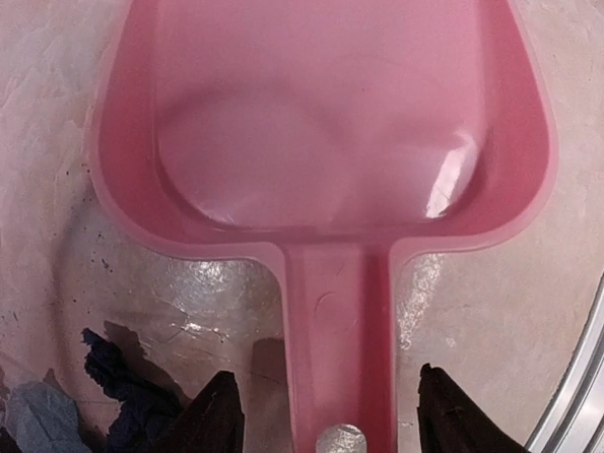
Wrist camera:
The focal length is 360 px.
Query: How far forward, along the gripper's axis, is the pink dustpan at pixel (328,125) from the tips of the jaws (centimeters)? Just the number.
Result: 5.6
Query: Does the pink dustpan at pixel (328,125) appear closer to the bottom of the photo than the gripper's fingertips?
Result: no
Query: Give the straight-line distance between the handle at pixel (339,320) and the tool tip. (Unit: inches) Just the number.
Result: 1.0
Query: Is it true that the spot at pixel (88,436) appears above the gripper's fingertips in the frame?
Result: no
